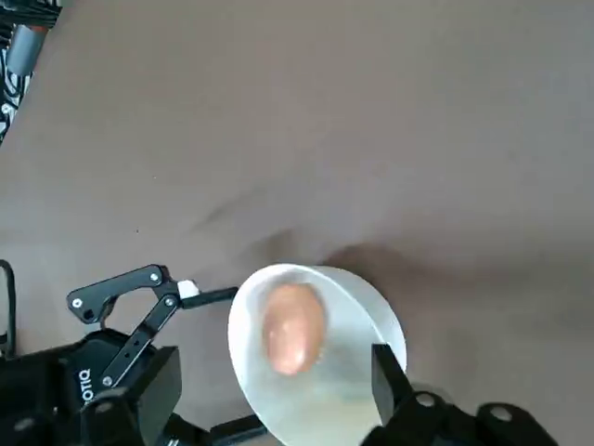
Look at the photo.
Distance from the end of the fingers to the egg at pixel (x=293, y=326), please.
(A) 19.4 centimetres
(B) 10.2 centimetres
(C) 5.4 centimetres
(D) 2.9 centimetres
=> C
